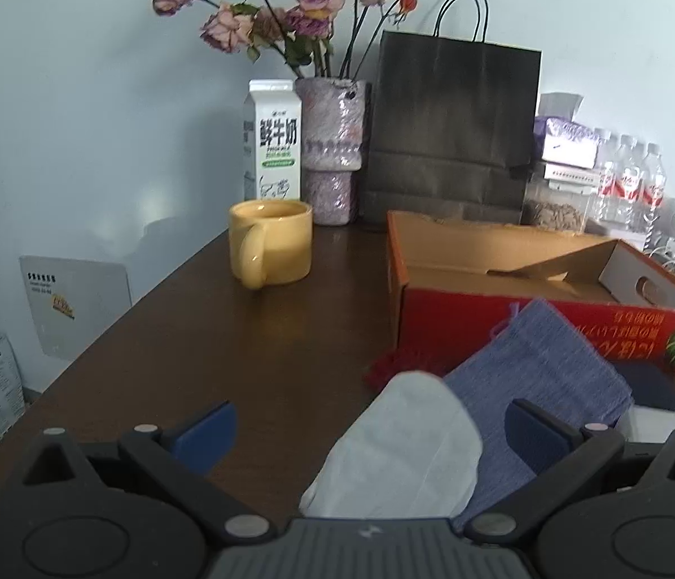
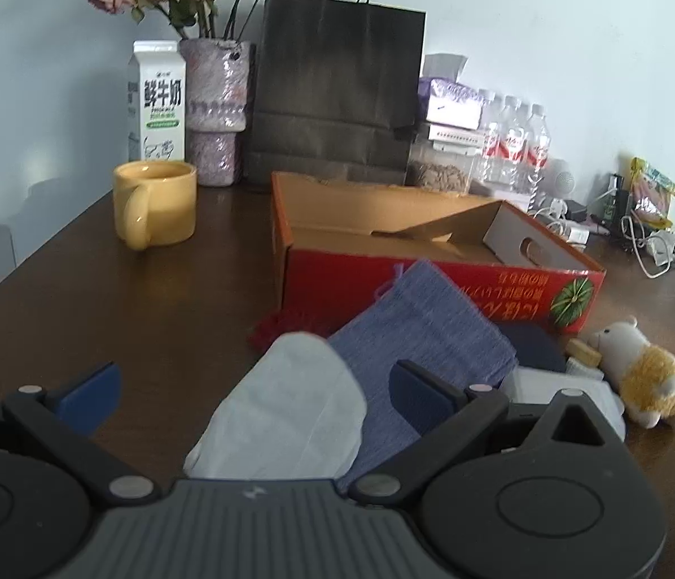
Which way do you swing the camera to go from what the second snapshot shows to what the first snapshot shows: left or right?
left

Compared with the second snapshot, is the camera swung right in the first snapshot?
no

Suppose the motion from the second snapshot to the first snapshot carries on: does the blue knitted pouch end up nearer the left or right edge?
right

